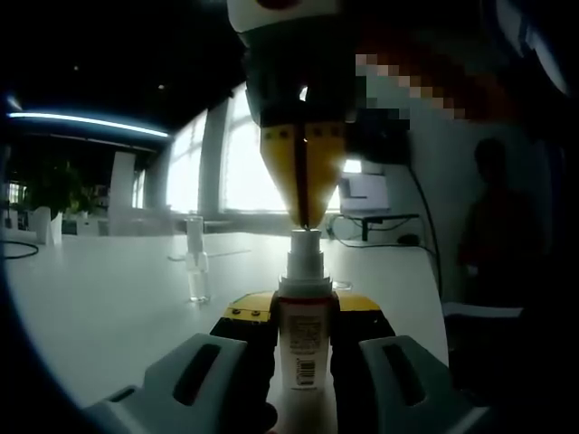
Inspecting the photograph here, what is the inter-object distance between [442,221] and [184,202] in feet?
11.342

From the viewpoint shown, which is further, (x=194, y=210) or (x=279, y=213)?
(x=194, y=210)

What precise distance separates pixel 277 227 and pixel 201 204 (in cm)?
143.1

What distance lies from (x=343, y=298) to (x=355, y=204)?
0.995 m

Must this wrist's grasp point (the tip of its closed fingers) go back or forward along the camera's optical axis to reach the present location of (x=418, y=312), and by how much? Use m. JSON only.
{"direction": "forward", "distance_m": 0.052}

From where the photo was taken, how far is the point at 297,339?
89 millimetres

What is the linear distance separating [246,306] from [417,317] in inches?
7.82

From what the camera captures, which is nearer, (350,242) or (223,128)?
(350,242)

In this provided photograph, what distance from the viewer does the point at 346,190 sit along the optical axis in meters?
1.048

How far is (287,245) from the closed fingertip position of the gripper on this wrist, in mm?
674

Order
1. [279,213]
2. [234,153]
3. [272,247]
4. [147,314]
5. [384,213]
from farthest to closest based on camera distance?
[234,153] → [279,213] → [384,213] → [272,247] → [147,314]

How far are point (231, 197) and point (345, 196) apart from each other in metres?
1.593

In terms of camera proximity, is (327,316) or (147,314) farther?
(147,314)

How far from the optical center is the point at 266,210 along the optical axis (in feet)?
6.261

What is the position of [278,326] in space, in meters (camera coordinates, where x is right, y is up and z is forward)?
(-0.009, -0.062, 0.090)

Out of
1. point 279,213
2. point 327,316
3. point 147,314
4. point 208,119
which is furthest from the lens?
point 208,119

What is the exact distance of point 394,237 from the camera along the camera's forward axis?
1.092 meters

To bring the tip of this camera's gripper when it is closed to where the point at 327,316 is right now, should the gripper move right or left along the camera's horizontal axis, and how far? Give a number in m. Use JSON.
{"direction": "right", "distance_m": 0.020}

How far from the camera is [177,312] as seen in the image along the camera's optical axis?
18.5cm

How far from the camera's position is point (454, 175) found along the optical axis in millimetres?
893

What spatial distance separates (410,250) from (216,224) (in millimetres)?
1740

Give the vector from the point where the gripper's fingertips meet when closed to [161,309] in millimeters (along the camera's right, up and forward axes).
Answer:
(-171, -76, 57)

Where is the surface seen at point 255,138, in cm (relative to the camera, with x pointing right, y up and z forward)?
(-45.3, 83.3, 205.4)

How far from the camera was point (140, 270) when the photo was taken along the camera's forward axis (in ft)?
1.041

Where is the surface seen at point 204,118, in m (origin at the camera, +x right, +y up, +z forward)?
(-1.587, 1.618, 2.802)

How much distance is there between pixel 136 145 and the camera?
3.114m

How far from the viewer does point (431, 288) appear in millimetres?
237
